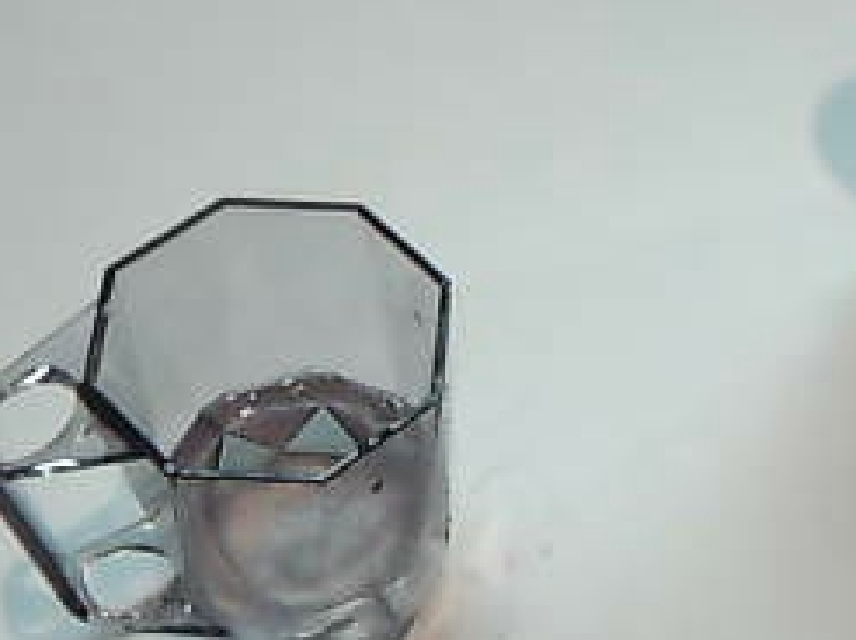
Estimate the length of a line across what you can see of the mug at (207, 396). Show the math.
Actual size ≈ 10.7 cm
Edges: (207, 210), (207, 634)
Size in the image = 634 − 210 = 424 px
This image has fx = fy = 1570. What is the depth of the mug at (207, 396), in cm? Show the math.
Distance from the camera = focal length × actual size ÷ size in the image = 1570 × 10.7 ÷ 424 = 39.6 cm
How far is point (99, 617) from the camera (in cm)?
39.5
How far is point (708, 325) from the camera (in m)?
0.47
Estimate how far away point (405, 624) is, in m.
0.41
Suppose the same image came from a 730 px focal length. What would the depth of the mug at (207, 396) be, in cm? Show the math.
Distance from the camera = focal length × actual size ÷ size in the image = 730 × 10.7 ÷ 424 = 18.4 cm
